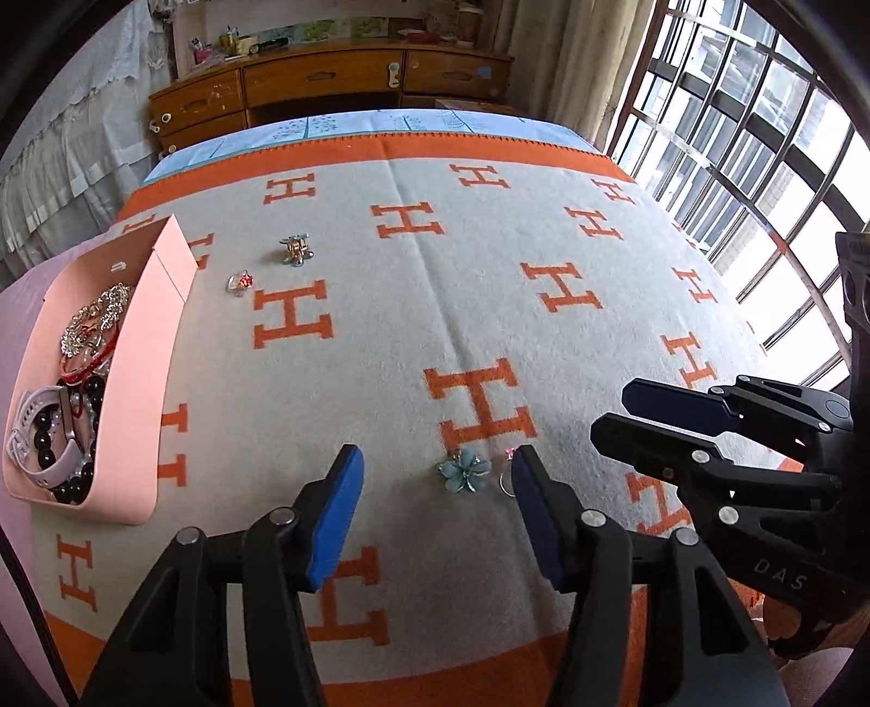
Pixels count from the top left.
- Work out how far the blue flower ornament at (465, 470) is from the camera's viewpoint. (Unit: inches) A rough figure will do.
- 6 in
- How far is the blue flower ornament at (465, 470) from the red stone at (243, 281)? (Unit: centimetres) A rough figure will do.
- 17 cm
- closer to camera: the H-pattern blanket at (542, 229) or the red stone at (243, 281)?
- The red stone
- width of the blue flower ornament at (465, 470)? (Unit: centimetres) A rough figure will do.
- 2 cm
